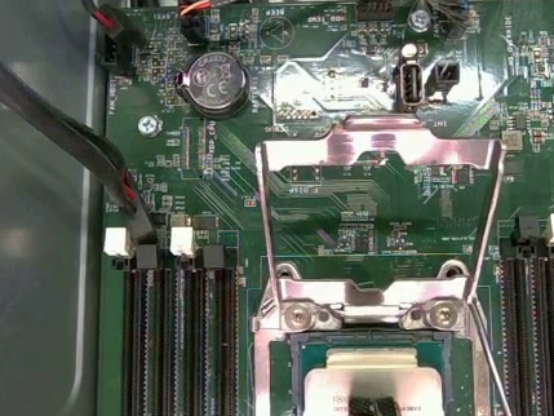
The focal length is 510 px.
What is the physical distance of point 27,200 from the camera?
14.5 centimetres

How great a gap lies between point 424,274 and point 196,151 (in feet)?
0.29

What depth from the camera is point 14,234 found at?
14.0cm

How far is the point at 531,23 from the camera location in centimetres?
16.9

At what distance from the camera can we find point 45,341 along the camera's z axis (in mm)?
154

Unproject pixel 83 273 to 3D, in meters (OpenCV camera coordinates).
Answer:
(-0.063, 0.021, 0.173)

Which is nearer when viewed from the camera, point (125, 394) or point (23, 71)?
point (23, 71)

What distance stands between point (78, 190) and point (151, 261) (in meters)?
0.04

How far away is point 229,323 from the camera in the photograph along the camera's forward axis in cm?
17.0

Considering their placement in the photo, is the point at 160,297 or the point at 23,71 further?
the point at 160,297

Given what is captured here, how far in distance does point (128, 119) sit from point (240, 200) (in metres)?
0.05

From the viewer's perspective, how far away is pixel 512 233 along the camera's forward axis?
15.5cm

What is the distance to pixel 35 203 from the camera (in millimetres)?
149

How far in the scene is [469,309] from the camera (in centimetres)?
16.1

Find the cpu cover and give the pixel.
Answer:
[381, 150]

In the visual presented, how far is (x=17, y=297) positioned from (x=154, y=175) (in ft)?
0.19

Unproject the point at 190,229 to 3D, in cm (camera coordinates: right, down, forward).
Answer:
(-2.6, 0.6, 15.8)
